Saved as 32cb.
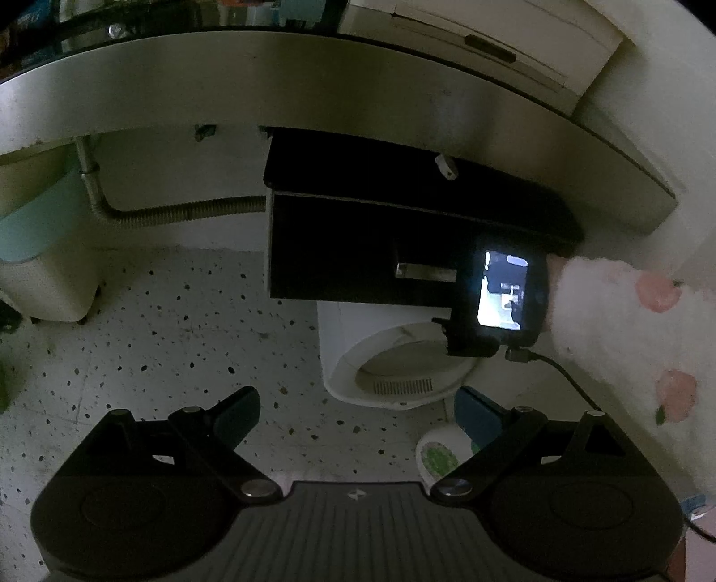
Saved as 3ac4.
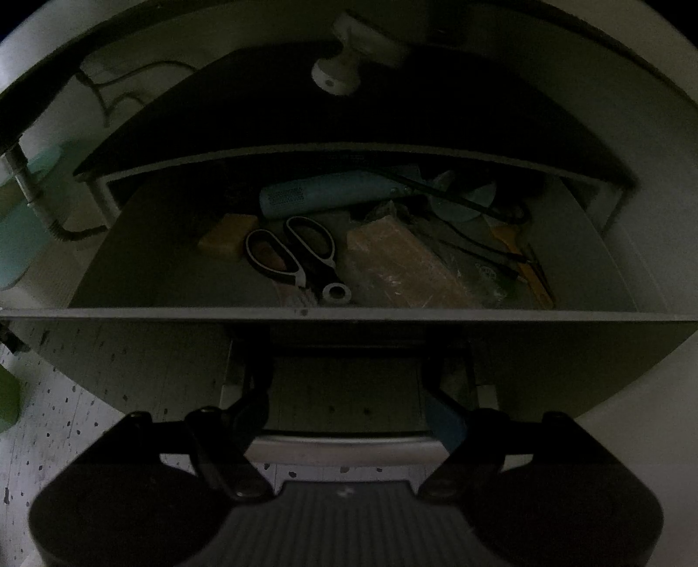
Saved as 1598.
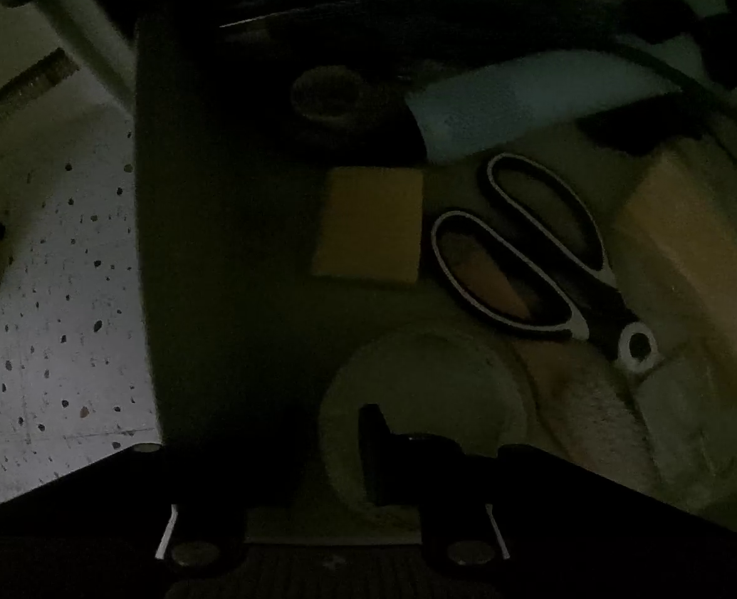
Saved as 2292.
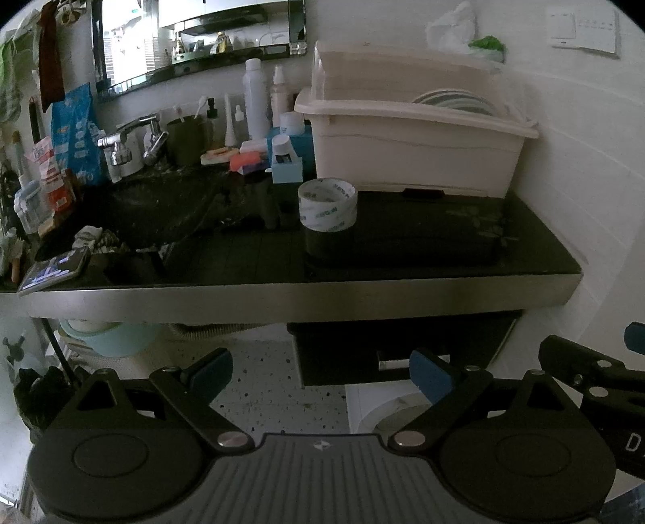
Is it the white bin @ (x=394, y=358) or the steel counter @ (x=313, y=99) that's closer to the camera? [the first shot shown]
Between the white bin @ (x=394, y=358) and the steel counter @ (x=313, y=99), the one closer to the camera is the steel counter.
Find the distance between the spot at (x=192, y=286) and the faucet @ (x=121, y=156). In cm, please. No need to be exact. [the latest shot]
Taking depth into account, the spot at (x=192, y=286) and the faucet @ (x=121, y=156) are 37 cm apart.
